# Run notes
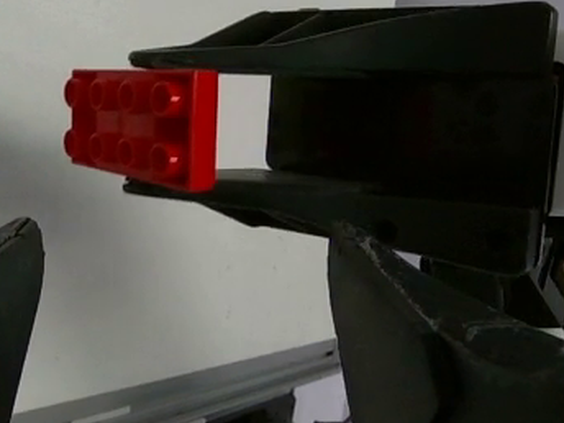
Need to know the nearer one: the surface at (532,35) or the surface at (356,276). the surface at (356,276)
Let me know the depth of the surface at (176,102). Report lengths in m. about 0.165 metres
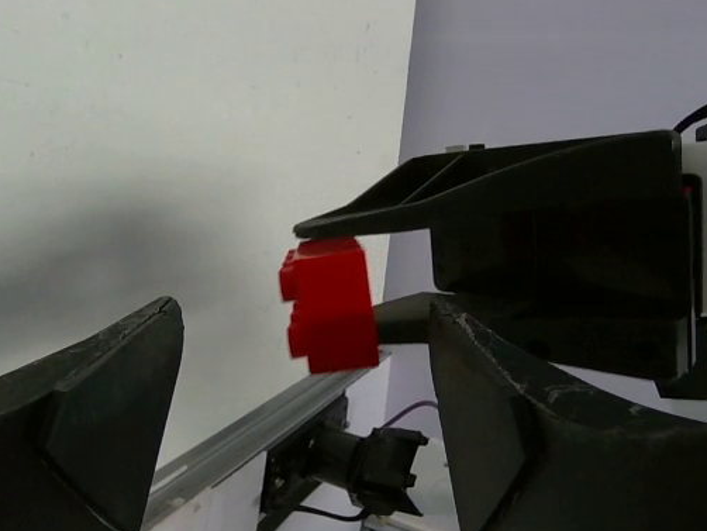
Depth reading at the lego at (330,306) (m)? about 0.159 metres
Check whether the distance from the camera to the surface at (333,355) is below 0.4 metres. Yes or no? yes
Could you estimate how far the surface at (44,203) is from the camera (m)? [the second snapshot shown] about 0.286 metres
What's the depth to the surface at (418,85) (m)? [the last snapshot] about 0.843 metres
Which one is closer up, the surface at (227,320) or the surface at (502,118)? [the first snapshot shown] the surface at (502,118)
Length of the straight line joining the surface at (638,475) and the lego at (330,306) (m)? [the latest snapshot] about 0.112 metres
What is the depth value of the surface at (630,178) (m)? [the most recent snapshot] about 0.174 metres
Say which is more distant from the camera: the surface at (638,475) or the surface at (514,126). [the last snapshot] the surface at (514,126)
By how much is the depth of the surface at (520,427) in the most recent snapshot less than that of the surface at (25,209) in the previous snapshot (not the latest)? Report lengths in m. 0.346 metres
